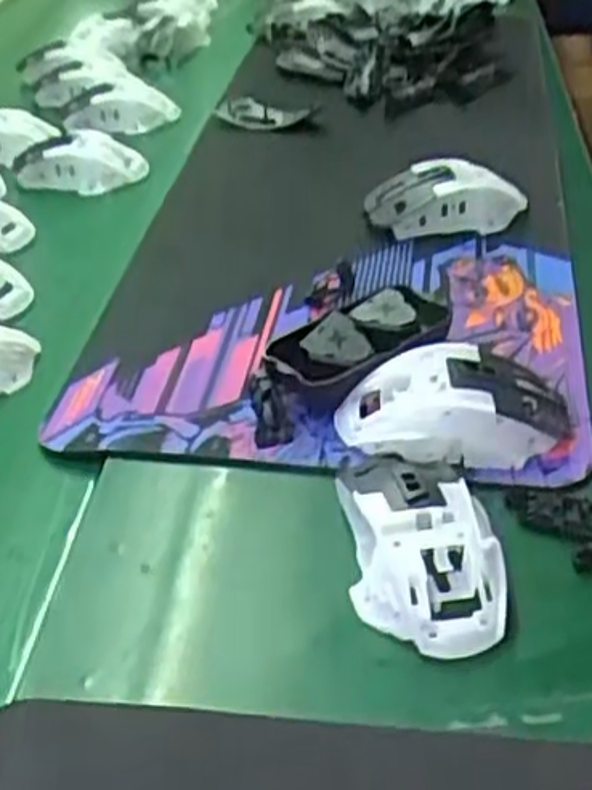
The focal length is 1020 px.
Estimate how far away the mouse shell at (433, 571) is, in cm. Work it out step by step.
Endpoints: (430, 463), (430, 658)
Physical span ≈ 8.8 cm
Span in the image = 658 - 463 = 195 px
Distance = focal length · physical span / span in the image = 1020 · 8.8 / 195 = 46.0 cm
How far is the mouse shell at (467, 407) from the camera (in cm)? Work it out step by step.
Endpoints: (341, 404), (572, 433)
Physical span ≈ 12.1 cm
Span in the image = √((572 - 341)² + (433 - 404)²) = 233 px
Distance = focal length · physical span / span in the image = 1020 · 12.1 / 233 = 53.0 cm
